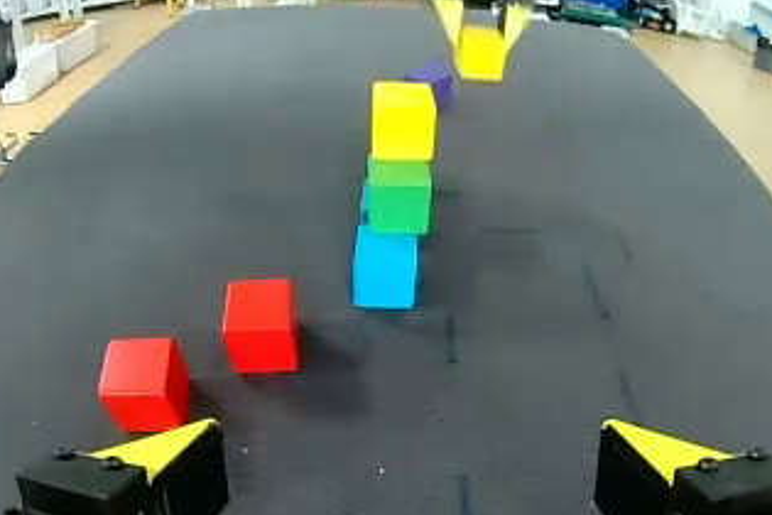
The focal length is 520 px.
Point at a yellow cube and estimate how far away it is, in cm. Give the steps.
Position in the image: (400, 104)
Edges: (374, 119), (438, 123)
Apparent size = sqrt((438 - 374)**2 + (123 - 119)**2) = 64 px
Physical size ~ 3.0 cm
Depth = focal length * physical size / apparent size = 520 * 3.0 / 64 = 24.4 cm
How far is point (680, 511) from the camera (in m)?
0.065
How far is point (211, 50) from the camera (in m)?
0.548
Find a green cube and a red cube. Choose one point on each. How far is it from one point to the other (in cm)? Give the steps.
Green cube: at (400, 185), depth ~ 24.1 cm
Red cube: at (258, 307), depth ~ 21.4 cm
Gap in the image plane ~ 8.1 cm
Depth gap = 24.1 - 21.4 = 2.7 cm
Straight-line distance = sqrt(gap in the image plane**2 + depth gap**2) = sqrt(8.1**2 + 2.7**2) = 8.5 cm
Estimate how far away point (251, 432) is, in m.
0.199
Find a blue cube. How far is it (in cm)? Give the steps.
Position in the image: (383, 253)
Edges: (386, 234), (386, 307)
Apparent size = 307 - 234 = 73 px
Physical size ~ 3.6 cm
Depth = focal length * physical size / apparent size = 520 * 3.6 / 73 = 25.6 cm
